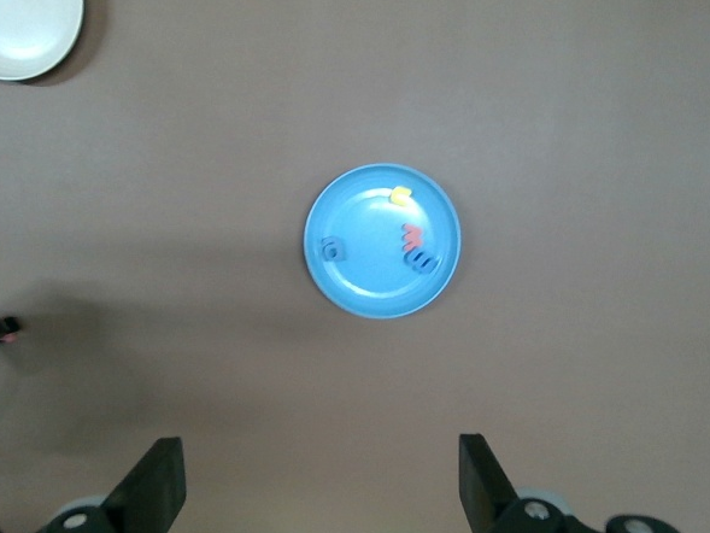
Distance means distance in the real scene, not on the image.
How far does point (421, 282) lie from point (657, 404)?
0.37 meters

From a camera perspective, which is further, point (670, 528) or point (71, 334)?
point (71, 334)

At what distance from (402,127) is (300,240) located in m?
0.20

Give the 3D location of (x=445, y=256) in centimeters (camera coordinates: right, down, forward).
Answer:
(11.6, -1.3, 60.2)

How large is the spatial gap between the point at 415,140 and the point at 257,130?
0.664 ft

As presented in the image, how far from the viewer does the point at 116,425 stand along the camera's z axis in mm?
666

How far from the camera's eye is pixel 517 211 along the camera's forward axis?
23.83 inches

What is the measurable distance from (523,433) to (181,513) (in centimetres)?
51.4

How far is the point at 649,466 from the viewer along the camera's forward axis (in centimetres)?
65.2

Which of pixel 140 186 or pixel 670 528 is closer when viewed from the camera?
pixel 670 528

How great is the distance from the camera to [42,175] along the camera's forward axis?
61.5cm

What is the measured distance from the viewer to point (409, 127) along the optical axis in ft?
1.95

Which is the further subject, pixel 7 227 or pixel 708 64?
pixel 7 227

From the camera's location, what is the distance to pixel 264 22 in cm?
58.0

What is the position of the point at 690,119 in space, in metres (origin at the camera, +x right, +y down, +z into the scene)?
(0.420, -0.183, 0.582)

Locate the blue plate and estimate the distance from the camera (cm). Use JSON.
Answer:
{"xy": [363, 290], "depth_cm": 62.0}

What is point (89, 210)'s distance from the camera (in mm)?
620

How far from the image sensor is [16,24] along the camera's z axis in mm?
583
